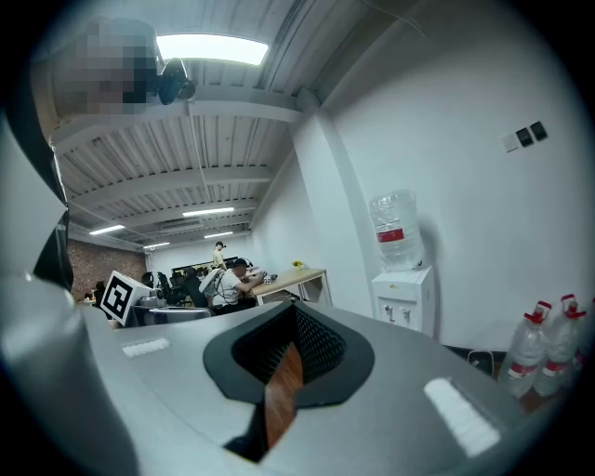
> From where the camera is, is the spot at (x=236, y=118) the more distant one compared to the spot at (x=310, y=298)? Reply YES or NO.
NO
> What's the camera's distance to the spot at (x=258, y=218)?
4.48 metres.
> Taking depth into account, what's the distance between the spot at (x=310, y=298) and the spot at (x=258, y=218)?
Best guess: 3.01 metres.
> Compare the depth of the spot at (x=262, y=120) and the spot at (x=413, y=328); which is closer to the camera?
The spot at (x=413, y=328), by the look of it.
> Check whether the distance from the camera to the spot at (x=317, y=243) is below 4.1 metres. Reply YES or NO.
YES
